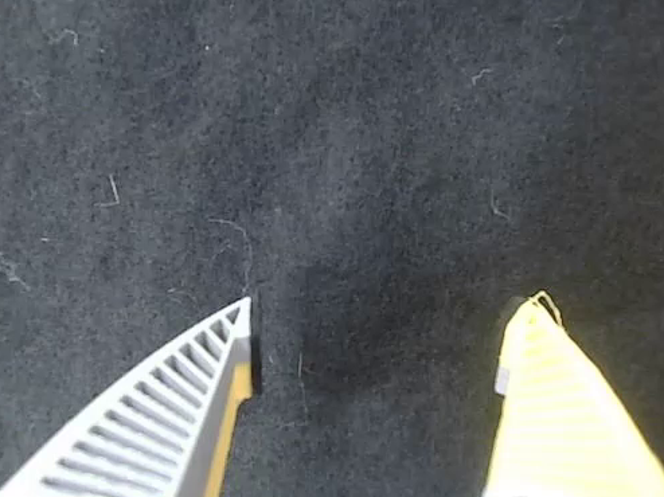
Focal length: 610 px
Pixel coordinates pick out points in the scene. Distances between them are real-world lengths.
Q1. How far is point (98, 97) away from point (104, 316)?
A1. The distance is about 0.056 metres.

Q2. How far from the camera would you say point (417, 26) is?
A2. 0.138 metres from the camera.

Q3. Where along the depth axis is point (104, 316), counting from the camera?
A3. Looks like 0.153 metres.

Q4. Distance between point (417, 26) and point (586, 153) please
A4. 0.047 metres or so.

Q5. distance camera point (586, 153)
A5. About 0.133 metres from the camera.

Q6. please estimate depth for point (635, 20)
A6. Close to 0.131 metres.

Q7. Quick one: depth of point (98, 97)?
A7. That's 0.152 metres.

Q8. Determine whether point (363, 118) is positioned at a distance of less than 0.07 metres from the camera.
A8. nope

